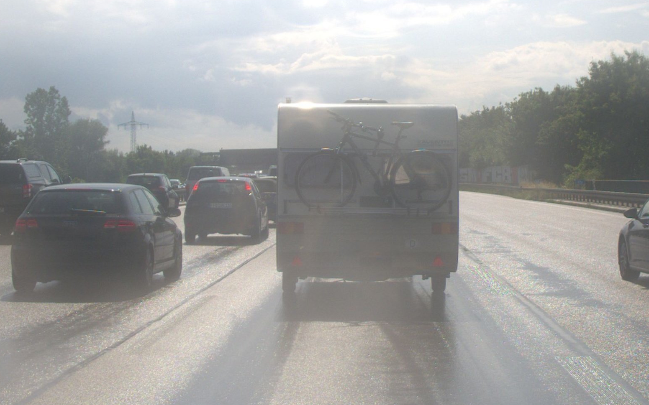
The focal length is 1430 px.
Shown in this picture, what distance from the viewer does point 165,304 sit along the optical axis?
1650 centimetres

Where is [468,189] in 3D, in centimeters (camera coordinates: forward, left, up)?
(1650, -166, 15)

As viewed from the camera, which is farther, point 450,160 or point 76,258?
point 76,258

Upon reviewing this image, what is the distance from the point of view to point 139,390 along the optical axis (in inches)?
395

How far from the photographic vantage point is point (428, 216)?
16242mm

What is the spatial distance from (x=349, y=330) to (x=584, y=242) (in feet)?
58.6

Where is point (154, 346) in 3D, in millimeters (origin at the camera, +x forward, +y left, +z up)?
(12573, 1489, -1253)

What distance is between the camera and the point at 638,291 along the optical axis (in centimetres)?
1824

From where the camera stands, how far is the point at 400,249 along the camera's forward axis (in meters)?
16.6

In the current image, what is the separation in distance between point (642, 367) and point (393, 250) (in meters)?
5.59

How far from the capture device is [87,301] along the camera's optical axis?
1689cm

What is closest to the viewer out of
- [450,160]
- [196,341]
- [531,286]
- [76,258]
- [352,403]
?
[352,403]

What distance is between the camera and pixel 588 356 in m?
11.9

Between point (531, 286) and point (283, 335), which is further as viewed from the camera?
point (531, 286)

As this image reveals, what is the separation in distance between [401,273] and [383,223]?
856mm

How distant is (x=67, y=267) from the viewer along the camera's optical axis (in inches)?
681

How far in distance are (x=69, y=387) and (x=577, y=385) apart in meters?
3.62

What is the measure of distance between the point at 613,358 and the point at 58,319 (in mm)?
5991

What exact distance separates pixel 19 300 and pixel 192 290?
2282mm

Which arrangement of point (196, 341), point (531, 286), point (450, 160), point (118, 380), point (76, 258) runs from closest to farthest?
point (118, 380) < point (196, 341) < point (450, 160) < point (76, 258) < point (531, 286)

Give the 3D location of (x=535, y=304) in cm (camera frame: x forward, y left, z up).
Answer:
(1669, -246, -117)

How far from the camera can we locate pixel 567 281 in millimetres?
20060
